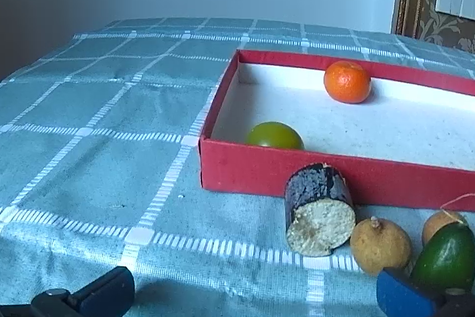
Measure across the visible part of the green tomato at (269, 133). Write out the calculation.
Physical span ≈ 3.0 cm
Opposite edges: (250, 131), (300, 138)
Apparent span = √((300 − 250)² + (138 − 131)²) = 50 px
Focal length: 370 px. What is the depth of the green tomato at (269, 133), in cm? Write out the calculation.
Distance = focal length × physical span ÷ apparent span = 370 × 3.0 ÷ 50 = 22.2 cm
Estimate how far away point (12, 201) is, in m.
0.194
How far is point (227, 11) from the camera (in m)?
0.831
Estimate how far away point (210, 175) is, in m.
0.208
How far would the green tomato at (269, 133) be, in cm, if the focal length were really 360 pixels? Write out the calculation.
Distance = focal length × physical span ÷ apparent span = 360 × 3.0 ÷ 50 = 21.6 cm
